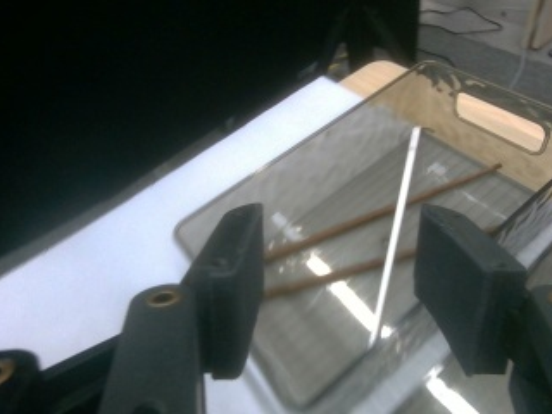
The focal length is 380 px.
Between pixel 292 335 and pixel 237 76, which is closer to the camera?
pixel 292 335

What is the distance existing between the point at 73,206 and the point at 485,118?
1.324m

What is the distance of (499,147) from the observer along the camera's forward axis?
309 millimetres

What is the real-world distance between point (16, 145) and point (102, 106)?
25.0 cm

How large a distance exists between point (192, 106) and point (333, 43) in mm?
624

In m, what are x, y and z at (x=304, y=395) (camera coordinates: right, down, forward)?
(0.019, 0.127, 0.249)

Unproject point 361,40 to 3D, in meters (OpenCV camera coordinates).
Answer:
(0.331, -0.641, 1.417)

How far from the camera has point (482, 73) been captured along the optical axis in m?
1.470

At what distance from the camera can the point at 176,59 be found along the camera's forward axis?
1.206m

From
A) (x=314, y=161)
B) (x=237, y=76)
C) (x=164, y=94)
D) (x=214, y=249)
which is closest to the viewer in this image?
(x=214, y=249)

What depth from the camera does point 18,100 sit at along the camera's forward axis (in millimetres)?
1027

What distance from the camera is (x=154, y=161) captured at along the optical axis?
1.392 metres

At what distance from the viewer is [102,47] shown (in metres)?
1.061

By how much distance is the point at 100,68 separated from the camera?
1.091 metres

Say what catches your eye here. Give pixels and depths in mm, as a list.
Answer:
- white chopstick [395,223]: 311 mm

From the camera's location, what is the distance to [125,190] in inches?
55.45

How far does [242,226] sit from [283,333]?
0.689ft

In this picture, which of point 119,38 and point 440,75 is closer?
point 440,75
